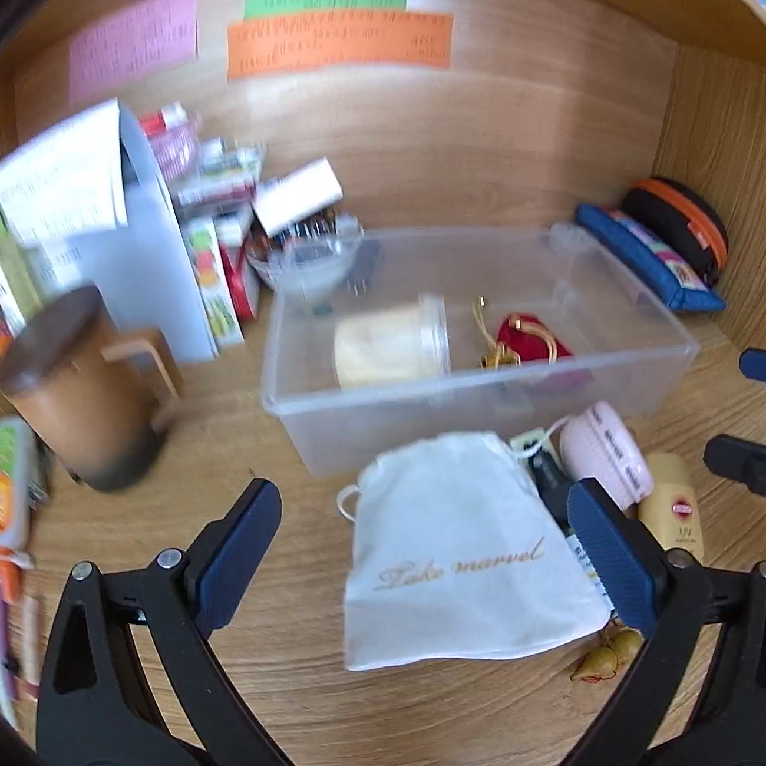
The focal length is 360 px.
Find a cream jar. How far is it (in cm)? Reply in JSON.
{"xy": [390, 348], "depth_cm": 18.9}
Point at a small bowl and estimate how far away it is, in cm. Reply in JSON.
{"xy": [314, 266], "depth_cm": 26.5}
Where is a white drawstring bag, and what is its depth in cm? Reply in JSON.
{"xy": [461, 560], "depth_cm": 13.8}
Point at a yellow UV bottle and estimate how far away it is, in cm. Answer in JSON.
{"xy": [676, 513], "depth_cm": 16.4}
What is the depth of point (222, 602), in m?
0.06
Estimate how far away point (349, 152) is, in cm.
29.9
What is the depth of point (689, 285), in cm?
30.3
